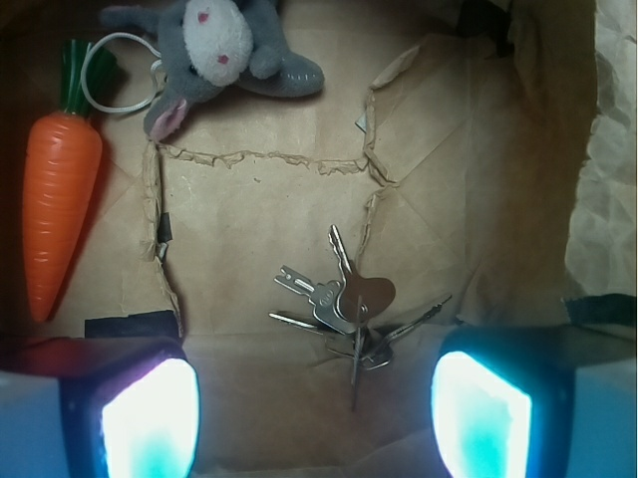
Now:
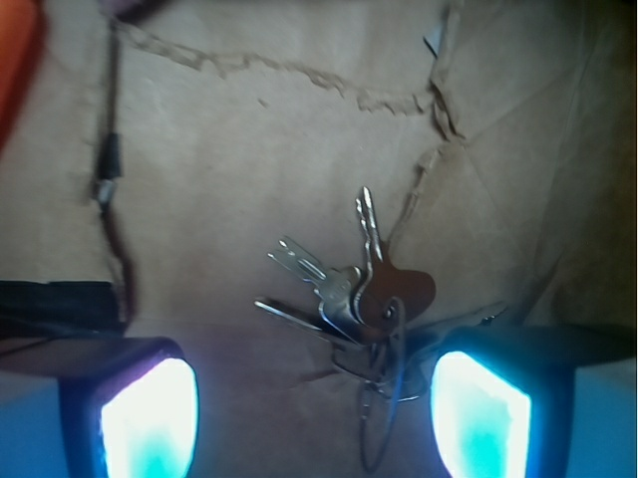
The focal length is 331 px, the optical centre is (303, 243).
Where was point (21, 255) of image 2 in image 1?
[108, 299]
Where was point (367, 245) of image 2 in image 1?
[339, 264]
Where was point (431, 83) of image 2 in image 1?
[363, 151]
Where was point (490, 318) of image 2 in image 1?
[439, 305]
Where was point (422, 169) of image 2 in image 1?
[367, 208]
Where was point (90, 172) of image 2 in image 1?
[153, 239]
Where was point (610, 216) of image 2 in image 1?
[510, 218]
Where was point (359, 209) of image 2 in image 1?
[330, 240]
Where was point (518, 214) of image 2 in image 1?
[446, 227]
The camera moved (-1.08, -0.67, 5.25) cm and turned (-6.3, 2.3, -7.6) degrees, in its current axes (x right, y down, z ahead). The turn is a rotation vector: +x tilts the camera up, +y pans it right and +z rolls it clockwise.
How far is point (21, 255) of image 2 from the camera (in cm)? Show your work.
Match in image 1: (108, 299)
Lens distortion: too large to triangulate
Estimated depth ≈ 10.0 cm
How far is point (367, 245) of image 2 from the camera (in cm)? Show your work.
Match in image 1: (339, 264)
Lens distortion: small
With the camera's turn undone = (339, 264) rotated by (6.3, -2.3, 7.6) degrees = (325, 231)
Shift in x = 325 − 367 = -42 px
Pixels from centre = 325 − 303 = 22 px
Depth = (focal length × move right − pixels from centre × move ahead) / shift = (331 × (-1.08) − 22 × 5.25) / (-42) = (-357.48 − 115.5) / (-42) = -472.98 / (-42) = 11.3 cm
